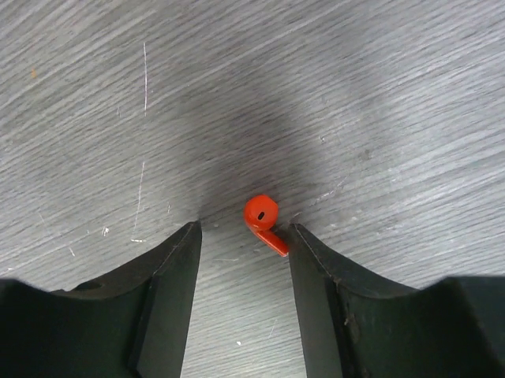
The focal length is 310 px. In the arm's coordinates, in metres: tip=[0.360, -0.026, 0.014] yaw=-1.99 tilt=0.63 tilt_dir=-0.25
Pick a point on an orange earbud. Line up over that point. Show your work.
Orange earbud: pixel (262, 209)
Going straight down, the gripper lands at: (244, 226)
Offset right in the image ≈ 0.009 m
Offset up in the image ≈ 0.011 m
Image right, in the arm's axes = (cos(yaw), sin(yaw)) = (cos(-1.99), sin(-1.99)) = (-0.407, -0.913)
Image up, in the arm's axes = (-sin(yaw), cos(yaw)) = (0.913, -0.407)
Move = offset right × image right + offset up × image up = 0.009 × (-0.407, -0.913) + 0.011 × (0.913, -0.407) = (0.006, -0.013) m
New position = tip + move = (0.360, -0.026) + (0.006, -0.013) = (0.366, -0.039) m
Distance to move = √(0.006² + (-0.013)²) = 0.014 m
Already lined up (within 0.02 m)? 0.014 < 0.02, so yes
